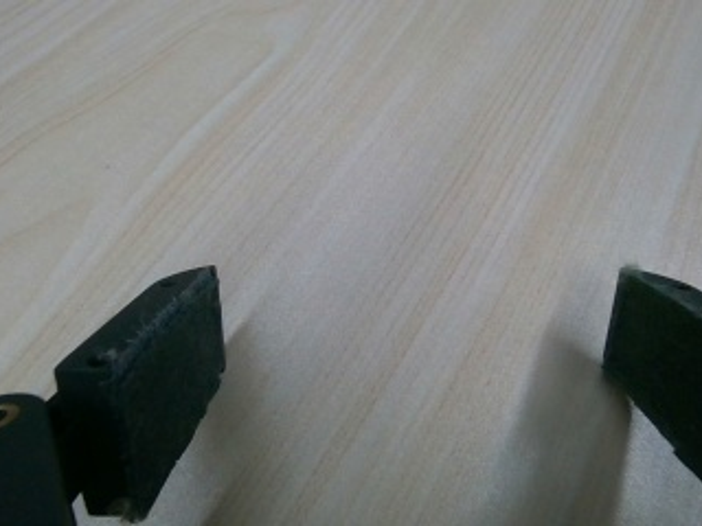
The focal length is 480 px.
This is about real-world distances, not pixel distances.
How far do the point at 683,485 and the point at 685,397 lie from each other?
31 mm

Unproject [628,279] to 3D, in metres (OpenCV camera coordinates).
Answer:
(0.049, 0.003, 0.082)

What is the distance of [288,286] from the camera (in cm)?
11.0

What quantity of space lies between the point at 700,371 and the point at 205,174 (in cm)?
11.5

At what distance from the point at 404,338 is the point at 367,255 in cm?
2.2

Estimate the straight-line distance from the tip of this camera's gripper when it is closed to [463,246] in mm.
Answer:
16

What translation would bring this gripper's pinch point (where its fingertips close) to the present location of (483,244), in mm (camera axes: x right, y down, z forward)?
(17, -11, 2)

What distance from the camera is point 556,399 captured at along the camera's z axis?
0.10 metres

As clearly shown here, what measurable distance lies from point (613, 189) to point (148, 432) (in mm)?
118

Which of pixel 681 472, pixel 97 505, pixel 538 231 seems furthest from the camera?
pixel 538 231

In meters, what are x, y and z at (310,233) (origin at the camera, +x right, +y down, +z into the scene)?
(-0.010, -0.007, 0.117)

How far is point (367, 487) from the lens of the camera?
9.0 centimetres

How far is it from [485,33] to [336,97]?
55mm

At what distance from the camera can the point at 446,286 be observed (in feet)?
0.36

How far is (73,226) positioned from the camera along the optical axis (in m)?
0.12

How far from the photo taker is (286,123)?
5.30 inches

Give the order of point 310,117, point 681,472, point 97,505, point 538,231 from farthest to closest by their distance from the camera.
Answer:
point 310,117
point 538,231
point 681,472
point 97,505

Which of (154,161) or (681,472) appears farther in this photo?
(154,161)

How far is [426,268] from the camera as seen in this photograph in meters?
0.11

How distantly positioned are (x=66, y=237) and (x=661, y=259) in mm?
144

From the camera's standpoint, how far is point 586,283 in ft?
0.35

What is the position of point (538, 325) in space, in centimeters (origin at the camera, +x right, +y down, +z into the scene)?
(4.2, 1.4, 10.4)

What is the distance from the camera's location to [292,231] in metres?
0.12

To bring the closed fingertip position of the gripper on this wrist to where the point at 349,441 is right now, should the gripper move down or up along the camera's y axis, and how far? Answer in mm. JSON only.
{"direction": "down", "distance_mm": 29}

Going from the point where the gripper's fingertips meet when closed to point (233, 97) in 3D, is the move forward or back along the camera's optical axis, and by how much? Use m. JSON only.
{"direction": "forward", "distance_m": 0.028}

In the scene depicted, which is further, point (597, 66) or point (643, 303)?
point (597, 66)
